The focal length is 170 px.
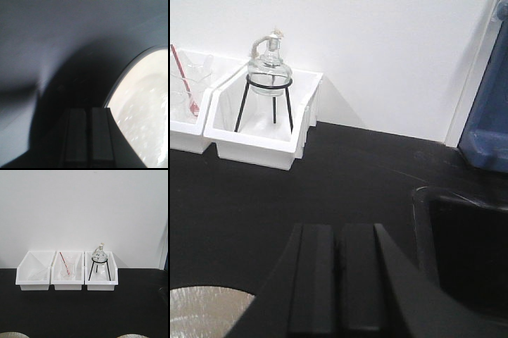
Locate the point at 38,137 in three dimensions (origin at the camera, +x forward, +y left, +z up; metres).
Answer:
(0.146, 0.037, -0.044)

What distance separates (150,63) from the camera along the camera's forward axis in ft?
0.642

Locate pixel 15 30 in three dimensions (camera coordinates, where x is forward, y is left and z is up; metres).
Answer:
(0.121, 0.048, 0.037)

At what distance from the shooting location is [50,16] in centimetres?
13.6

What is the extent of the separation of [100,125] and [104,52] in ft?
0.330

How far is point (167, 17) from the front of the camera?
0.831 feet

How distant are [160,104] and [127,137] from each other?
72mm

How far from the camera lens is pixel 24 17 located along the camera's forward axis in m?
0.123

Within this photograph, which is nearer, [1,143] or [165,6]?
[1,143]

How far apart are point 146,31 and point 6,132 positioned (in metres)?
0.195

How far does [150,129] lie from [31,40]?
184 mm

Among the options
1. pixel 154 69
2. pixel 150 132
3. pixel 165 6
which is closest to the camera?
pixel 154 69

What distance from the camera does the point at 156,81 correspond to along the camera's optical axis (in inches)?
8.48

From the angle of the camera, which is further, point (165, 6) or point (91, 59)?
point (165, 6)

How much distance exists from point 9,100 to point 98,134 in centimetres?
7.7

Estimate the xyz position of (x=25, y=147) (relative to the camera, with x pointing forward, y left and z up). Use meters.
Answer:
(0.142, 0.047, -0.050)

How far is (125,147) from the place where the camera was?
8.1 cm

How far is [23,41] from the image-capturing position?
126 mm

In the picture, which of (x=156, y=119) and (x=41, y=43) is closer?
(x=41, y=43)

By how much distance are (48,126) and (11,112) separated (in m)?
0.032

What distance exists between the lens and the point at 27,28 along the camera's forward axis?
126mm

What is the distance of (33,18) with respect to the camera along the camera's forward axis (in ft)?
0.418

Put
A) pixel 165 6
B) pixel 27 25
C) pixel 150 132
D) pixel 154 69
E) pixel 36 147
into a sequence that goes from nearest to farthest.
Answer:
1. pixel 36 147
2. pixel 27 25
3. pixel 154 69
4. pixel 150 132
5. pixel 165 6
